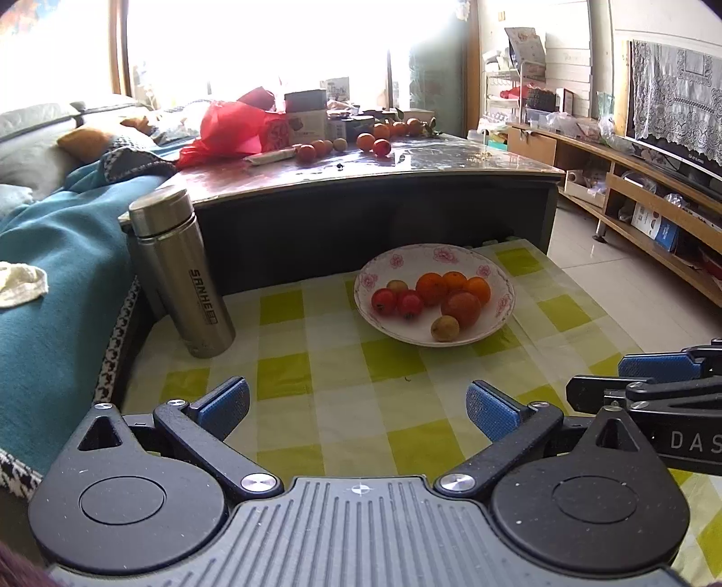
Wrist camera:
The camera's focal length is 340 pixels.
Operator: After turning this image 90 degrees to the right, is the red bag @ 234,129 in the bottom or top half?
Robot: top
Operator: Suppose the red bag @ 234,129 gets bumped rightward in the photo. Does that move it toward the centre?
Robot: yes
